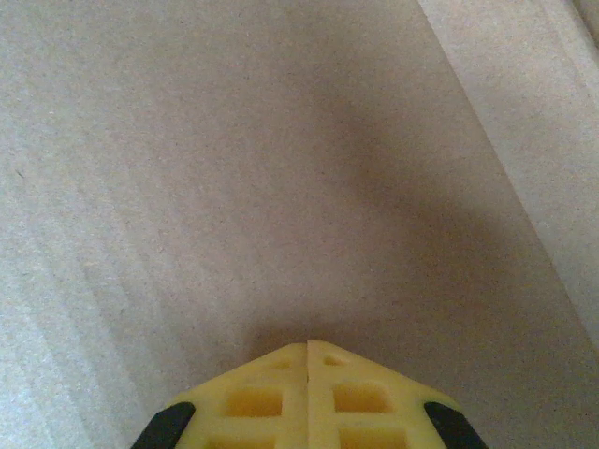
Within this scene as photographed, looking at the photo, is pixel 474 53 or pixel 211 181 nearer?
pixel 211 181

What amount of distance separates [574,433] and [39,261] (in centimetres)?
15.7

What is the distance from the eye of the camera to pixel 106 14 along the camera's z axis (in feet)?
0.329

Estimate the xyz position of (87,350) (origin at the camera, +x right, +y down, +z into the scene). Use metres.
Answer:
(-0.051, 0.029, 0.088)

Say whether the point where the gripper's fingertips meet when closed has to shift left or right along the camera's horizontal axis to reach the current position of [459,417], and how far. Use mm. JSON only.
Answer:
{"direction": "right", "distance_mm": 24}

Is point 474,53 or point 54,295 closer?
point 54,295

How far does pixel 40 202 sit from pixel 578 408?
16.3cm

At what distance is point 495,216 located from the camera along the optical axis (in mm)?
117

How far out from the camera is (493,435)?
10.5 cm

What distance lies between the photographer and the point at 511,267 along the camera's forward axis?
11.5cm

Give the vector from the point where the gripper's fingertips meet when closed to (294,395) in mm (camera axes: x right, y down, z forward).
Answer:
(-3, -4, -27)

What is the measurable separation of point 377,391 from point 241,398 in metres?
0.026

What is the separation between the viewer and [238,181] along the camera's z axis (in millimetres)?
101

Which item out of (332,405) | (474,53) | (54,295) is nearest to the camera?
(332,405)

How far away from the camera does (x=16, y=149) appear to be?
91 millimetres

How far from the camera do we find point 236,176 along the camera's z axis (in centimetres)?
10.1

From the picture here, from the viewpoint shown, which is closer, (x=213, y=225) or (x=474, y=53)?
(x=213, y=225)

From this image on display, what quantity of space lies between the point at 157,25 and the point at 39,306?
0.080 meters

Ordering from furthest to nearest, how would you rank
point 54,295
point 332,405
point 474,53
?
point 474,53, point 54,295, point 332,405

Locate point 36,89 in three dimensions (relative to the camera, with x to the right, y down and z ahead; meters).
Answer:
(-0.067, -0.036, 0.093)

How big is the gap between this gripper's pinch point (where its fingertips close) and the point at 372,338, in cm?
2.1

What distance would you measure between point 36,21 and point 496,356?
158 millimetres

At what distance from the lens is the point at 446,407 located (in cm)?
6.1

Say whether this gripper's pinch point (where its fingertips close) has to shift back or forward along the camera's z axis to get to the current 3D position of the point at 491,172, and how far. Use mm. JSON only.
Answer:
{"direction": "forward", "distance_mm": 27}

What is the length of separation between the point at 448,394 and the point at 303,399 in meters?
0.061

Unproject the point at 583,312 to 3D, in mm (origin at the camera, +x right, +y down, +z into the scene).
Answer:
(92, 27, 119)

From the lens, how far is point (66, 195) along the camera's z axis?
9.2 cm
